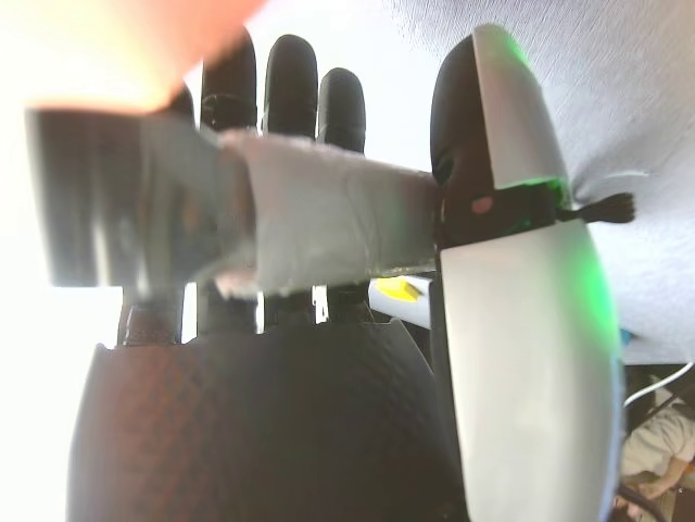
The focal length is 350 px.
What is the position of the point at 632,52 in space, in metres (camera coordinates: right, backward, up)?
(0.098, -0.113, 0.079)

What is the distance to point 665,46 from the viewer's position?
0.106 metres

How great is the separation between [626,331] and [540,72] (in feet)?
1.137

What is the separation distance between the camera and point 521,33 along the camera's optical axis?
0.399ft

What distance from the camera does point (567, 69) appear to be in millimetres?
127

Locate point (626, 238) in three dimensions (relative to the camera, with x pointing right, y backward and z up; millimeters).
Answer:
(177, -214, 27)

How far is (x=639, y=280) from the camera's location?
254 mm

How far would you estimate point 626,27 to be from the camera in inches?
4.21

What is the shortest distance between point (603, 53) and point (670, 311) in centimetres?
27.1

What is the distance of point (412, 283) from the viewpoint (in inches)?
18.70

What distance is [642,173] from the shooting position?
15.8cm

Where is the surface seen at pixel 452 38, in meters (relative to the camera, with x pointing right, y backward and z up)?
(0.041, -0.135, 0.097)

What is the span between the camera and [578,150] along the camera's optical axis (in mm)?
161

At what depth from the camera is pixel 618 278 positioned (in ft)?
0.868

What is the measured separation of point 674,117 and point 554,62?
53 millimetres
